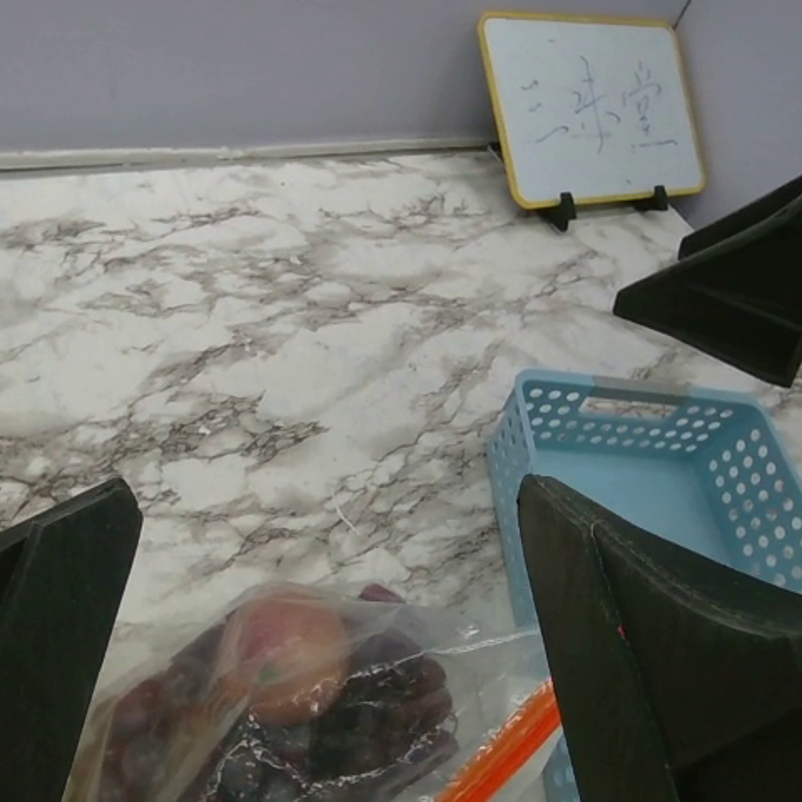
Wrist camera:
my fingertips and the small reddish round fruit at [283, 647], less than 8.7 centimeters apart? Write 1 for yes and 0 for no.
0
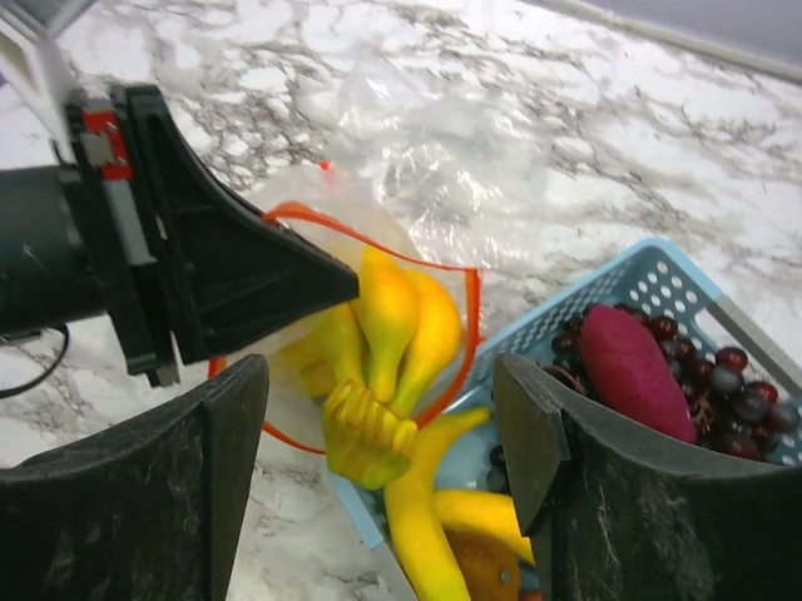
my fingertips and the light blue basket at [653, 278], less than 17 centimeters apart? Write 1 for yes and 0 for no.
0
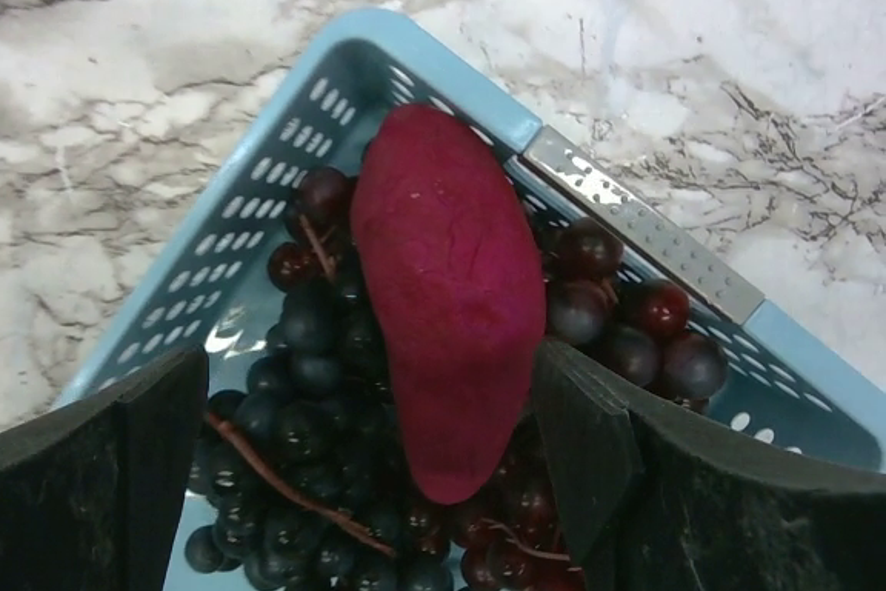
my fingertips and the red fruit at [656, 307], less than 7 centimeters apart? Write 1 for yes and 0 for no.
0
